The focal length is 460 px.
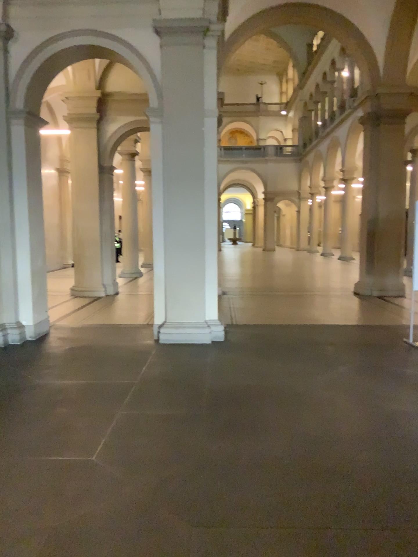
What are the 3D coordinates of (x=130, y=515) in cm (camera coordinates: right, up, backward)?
(-42, -131, -248)

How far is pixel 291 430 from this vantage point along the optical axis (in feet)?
11.5

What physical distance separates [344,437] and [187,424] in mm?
1193

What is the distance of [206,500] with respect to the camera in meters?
2.62

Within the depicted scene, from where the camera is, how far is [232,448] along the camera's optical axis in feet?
10.6

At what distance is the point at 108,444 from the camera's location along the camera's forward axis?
3.31 meters

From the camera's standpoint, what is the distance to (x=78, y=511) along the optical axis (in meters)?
2.52

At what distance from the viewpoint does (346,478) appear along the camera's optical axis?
9.32ft

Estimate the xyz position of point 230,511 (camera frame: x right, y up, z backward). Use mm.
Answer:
(124, -1308, -2520)

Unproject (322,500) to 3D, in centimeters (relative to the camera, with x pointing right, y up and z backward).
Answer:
(65, -130, -262)

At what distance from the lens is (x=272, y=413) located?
384 centimetres

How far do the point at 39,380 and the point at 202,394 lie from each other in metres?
1.69

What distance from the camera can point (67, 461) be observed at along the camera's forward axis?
10.1 ft

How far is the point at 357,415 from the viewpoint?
3785 mm
